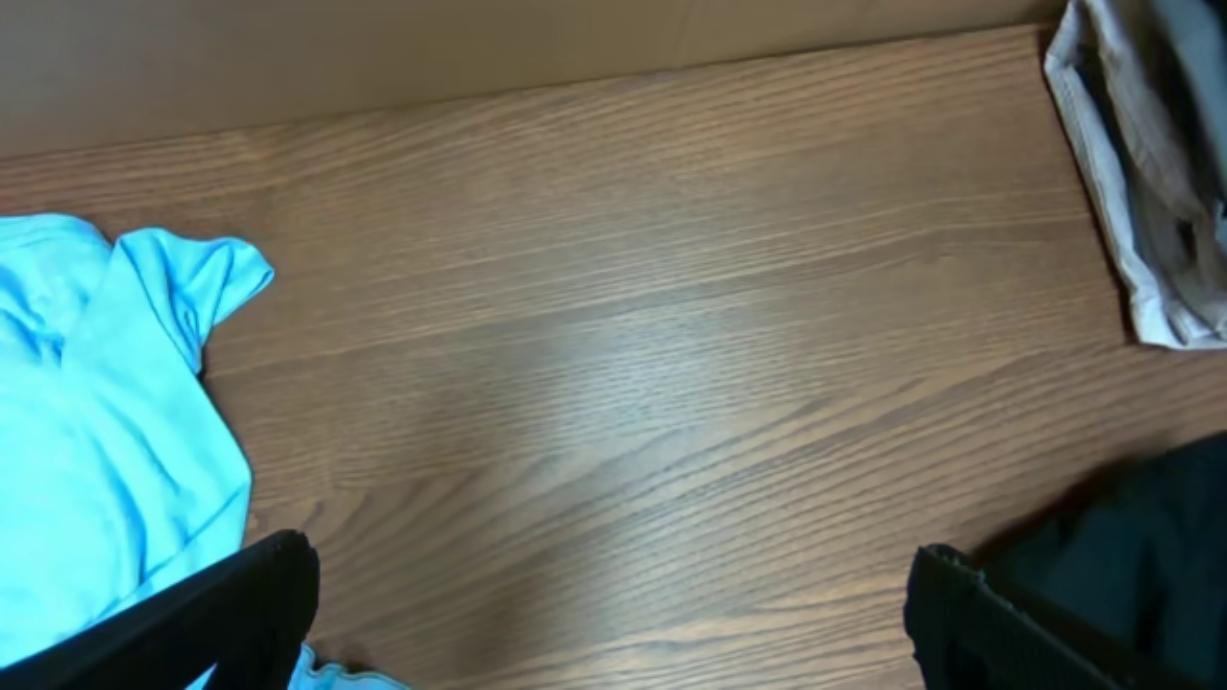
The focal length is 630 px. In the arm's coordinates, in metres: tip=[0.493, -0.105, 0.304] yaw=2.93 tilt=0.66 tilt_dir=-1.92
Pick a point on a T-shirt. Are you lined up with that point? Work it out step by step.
T-shirt: pixel (96, 422)
Going straight down, the gripper lands at: (559, 494)
Offset right in the picture ~ -0.268 m
Offset up in the picture ~ 0.038 m
Picture right, in the arm's axes = (cos(yaw), sin(yaw)) = (cos(2.93), sin(2.93)) = (-0.978, 0.210)
Picture up, in the arm's axes = (-sin(yaw), cos(yaw)) = (-0.210, -0.978)
Move = offset right * picture right + offset up * picture up = -0.268 * (-0.978, 0.210) + 0.038 * (-0.210, -0.978) = (0.254, -0.093) m
Target = tip + move = (0.493, -0.105) + (0.254, -0.093) = (0.747, -0.198) m
Distance to move = sqrt(0.254**2 + (-0.093)**2) = 0.270 m
Lined up (within 0.02 m)? 0.270 >= 0.02, so no
